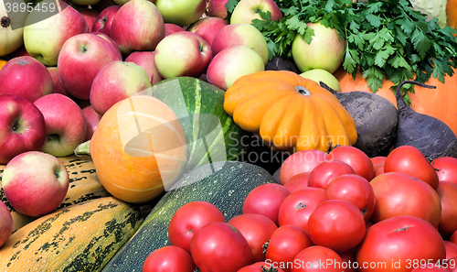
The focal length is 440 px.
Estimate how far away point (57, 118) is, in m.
0.488
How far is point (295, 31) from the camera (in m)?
0.646
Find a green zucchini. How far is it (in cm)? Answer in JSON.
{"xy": [186, 192], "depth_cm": 45.6}
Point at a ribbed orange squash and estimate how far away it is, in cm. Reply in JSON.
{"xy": [289, 112], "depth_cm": 50.0}
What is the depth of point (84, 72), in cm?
53.2
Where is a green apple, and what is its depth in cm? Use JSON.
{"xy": [319, 49], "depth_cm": 63.0}
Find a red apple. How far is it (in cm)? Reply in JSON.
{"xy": [84, 62], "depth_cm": 52.8}
